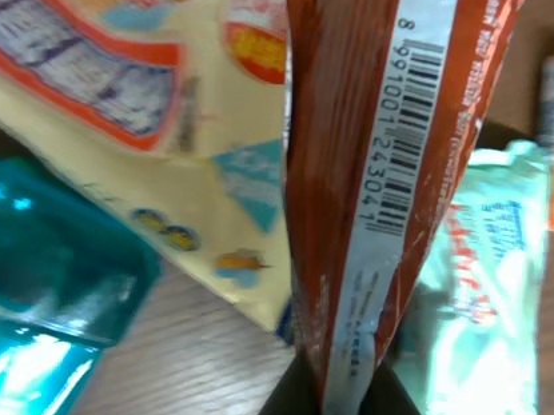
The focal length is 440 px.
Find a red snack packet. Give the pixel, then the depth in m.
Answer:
(363, 175), 0.065 m

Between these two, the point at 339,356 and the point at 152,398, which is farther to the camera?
the point at 152,398

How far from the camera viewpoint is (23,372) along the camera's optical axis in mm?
131

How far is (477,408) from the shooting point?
13.1cm

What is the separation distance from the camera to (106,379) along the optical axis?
17.0cm

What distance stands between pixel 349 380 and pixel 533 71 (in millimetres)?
173

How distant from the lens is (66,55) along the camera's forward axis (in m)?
0.136

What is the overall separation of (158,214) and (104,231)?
2.8 cm

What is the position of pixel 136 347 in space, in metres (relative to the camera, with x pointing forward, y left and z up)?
(0.170, 0.052, -0.053)

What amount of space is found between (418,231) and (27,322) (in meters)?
0.116

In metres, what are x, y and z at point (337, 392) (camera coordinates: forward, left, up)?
(0.068, -0.010, -0.030)

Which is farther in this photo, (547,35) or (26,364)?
(547,35)

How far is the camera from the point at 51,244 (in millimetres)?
135

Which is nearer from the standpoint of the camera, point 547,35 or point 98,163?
point 98,163

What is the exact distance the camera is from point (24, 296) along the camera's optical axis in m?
0.131

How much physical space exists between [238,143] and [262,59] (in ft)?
0.084

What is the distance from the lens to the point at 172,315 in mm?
171

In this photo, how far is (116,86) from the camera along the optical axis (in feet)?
0.436

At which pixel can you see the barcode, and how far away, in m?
(415, 123), 0.063 m
